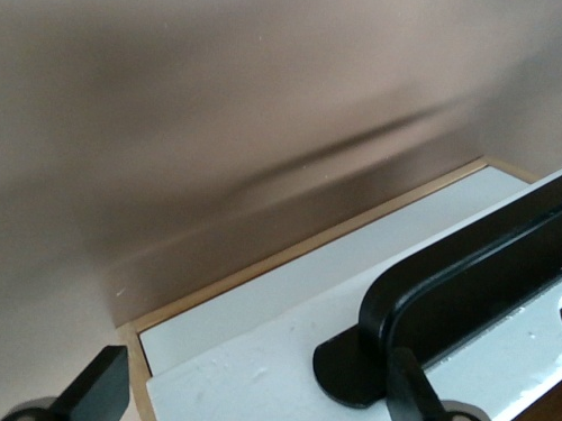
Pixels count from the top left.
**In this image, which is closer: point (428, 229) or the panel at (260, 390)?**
The panel at (260, 390).

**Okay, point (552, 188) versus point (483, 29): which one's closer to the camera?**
Point (552, 188).

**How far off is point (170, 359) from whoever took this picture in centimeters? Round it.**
27 centimetres.

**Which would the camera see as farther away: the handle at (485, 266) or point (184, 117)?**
Point (184, 117).

